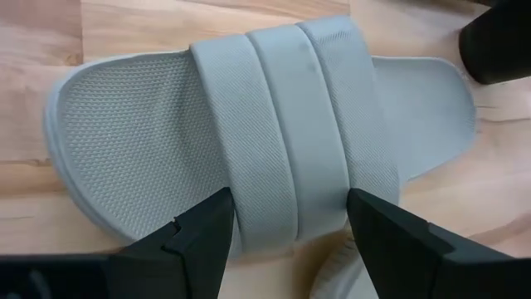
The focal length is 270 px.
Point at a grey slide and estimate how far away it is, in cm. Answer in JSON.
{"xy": [266, 112], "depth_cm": 10.7}
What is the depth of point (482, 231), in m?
0.233
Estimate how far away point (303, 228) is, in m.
0.113
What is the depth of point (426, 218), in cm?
20.8
